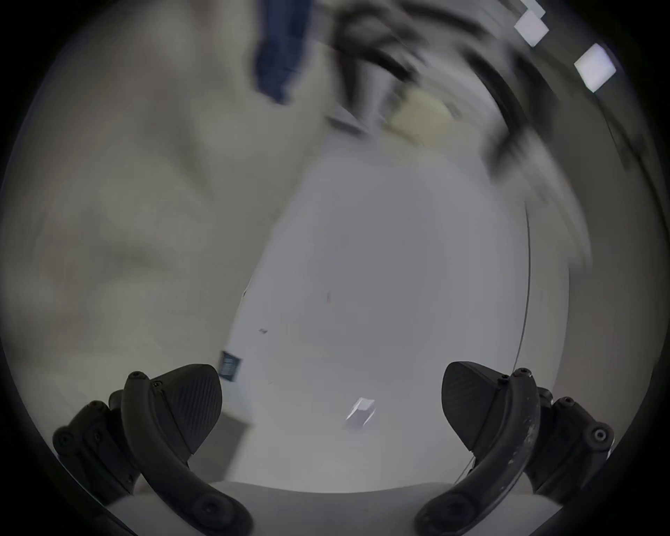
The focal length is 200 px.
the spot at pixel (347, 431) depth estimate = 104.1 centimeters
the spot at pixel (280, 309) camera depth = 111.7 centimeters
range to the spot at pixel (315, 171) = 118.8 centimeters
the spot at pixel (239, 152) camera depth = 38.4 centimeters
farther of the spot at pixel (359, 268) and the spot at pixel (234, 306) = the spot at pixel (359, 268)
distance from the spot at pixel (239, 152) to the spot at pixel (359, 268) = 98.6 centimeters
